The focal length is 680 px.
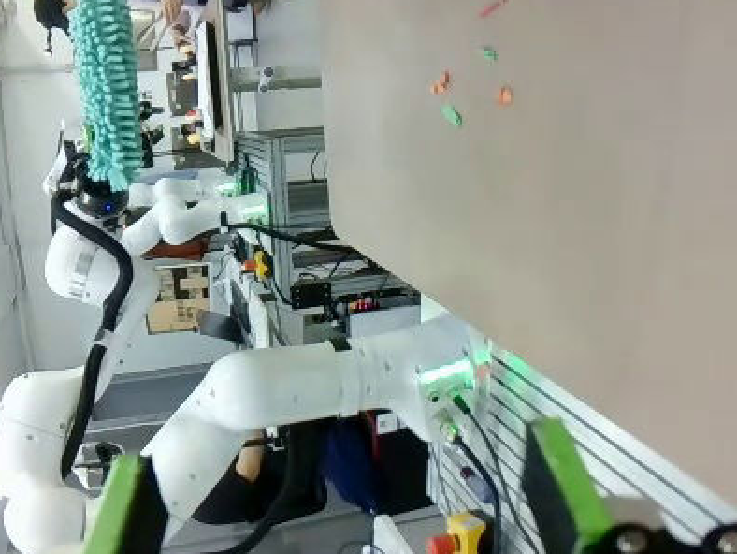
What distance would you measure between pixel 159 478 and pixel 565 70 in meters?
0.72

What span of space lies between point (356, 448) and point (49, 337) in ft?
15.02

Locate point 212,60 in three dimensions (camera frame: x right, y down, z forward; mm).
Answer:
(-537, -748, 2199)

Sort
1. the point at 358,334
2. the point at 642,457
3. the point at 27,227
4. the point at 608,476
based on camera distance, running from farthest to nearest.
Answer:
1. the point at 27,227
2. the point at 358,334
3. the point at 608,476
4. the point at 642,457

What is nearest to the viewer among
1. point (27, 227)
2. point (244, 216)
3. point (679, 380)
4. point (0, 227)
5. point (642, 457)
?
point (679, 380)

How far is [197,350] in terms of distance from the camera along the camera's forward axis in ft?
19.90

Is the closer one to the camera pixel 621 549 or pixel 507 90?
pixel 621 549

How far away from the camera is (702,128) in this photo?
349 mm

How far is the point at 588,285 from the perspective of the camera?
484mm

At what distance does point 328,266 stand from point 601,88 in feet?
7.33

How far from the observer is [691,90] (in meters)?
0.35

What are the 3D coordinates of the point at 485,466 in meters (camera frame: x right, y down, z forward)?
(0.175, 0.282, 0.963)

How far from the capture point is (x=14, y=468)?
834 mm

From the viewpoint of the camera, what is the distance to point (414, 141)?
74.9 cm

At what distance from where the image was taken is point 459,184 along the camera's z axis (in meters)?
0.66

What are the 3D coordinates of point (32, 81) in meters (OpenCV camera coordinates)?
(-2.982, -1.729, 5.290)

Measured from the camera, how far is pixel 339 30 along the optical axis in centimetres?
94.9

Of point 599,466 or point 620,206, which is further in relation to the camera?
point 599,466

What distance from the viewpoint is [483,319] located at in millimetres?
651

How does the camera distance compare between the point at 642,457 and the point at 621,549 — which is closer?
the point at 621,549

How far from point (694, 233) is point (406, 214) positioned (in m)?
0.46

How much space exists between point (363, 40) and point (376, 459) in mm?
1863

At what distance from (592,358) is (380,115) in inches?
18.35
